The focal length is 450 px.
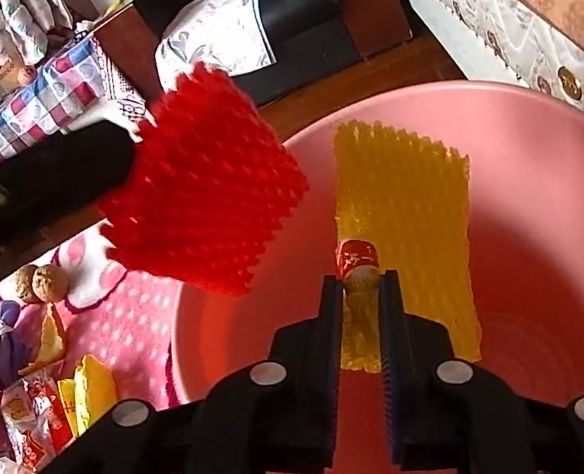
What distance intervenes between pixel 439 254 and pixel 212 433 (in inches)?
3.72

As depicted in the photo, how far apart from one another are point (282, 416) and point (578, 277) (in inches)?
9.40

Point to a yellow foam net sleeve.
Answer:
[408,202]

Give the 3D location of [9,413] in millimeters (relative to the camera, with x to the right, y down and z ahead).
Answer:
(-202, 131, 254)

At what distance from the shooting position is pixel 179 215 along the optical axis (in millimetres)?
122

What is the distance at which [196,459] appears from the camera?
0.064 m

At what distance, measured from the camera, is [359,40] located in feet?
4.147

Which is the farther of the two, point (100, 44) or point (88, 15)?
point (88, 15)

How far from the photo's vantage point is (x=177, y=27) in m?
1.292

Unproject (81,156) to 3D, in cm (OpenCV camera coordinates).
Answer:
(-5.3, -1.8, 10.1)

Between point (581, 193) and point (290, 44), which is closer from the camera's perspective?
point (581, 193)

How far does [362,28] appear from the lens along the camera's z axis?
4.052 ft

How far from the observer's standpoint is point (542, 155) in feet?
0.672

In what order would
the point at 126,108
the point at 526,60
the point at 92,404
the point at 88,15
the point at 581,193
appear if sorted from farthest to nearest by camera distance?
1. the point at 88,15
2. the point at 126,108
3. the point at 526,60
4. the point at 92,404
5. the point at 581,193

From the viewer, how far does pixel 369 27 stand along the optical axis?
48.48 inches

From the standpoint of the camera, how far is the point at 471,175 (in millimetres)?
255

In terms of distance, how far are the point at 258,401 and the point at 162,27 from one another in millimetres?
1478

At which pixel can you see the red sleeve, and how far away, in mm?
(204, 195), 127 mm

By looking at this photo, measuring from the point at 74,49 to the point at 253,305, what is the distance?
1.422 meters
